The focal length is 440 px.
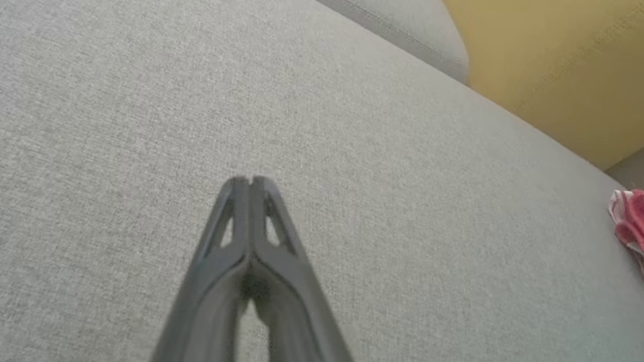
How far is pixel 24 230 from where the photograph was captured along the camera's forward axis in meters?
0.15

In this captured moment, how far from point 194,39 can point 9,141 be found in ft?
0.46

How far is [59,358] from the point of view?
0.14 meters

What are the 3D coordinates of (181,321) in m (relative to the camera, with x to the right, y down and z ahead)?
(-0.021, 0.021, 0.064)

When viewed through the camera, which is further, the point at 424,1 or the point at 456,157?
the point at 424,1

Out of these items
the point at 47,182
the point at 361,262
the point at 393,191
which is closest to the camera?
the point at 47,182

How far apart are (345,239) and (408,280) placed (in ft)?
0.15

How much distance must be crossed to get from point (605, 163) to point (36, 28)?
973mm

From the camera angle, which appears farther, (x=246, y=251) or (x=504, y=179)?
(x=504, y=179)

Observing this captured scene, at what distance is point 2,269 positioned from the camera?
14.3 cm

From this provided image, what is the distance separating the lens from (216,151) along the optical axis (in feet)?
0.75

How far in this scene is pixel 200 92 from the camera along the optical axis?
0.809 feet

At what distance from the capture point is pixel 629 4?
674mm

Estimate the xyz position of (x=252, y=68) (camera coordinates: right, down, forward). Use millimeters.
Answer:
(-47, -77, 290)

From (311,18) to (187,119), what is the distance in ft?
0.74

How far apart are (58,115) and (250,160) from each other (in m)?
0.10

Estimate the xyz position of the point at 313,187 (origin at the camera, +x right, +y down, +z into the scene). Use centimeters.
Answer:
(-0.6, 0.3, 25.9)

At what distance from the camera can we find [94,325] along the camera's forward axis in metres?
0.15

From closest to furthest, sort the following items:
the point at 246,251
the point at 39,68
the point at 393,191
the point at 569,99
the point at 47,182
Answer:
the point at 246,251 → the point at 47,182 → the point at 39,68 → the point at 393,191 → the point at 569,99

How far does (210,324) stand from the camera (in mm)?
65

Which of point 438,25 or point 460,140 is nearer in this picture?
point 460,140

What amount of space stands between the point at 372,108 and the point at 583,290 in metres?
0.22

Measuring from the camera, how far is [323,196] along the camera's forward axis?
26.0cm
